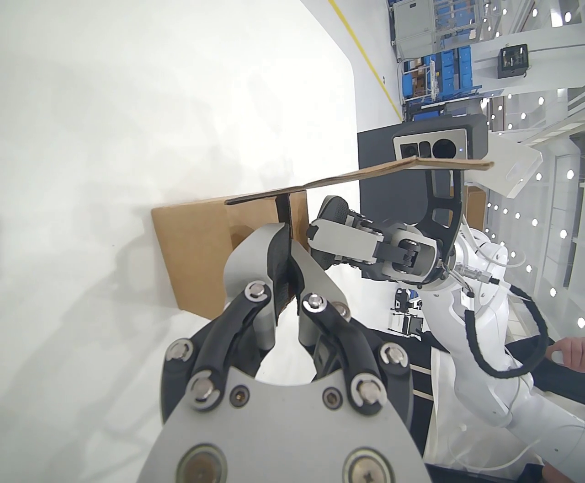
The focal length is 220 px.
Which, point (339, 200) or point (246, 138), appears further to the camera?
point (246, 138)

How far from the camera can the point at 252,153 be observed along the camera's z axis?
0.232m

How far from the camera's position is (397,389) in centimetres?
6.3

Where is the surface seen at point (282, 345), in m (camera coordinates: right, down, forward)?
(-0.004, 0.134, 0.290)

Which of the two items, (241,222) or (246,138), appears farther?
(246,138)

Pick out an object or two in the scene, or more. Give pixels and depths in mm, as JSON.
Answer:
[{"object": "carton", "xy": [192, 247], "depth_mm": 142}]

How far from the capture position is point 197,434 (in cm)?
4.9

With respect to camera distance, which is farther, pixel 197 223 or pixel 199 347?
pixel 197 223

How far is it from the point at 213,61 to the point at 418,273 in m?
0.256

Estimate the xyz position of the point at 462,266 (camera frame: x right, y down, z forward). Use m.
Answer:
(0.172, 0.022, 0.206)

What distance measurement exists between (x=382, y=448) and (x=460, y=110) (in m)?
8.164

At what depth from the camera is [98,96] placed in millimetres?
120

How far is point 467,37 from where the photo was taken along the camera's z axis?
4.298 meters

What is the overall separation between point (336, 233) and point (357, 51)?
3.493 metres

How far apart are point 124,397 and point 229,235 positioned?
0.130m

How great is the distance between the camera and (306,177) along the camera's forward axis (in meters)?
0.328

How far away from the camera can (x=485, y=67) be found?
16.001 ft

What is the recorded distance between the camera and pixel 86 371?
0.119 metres
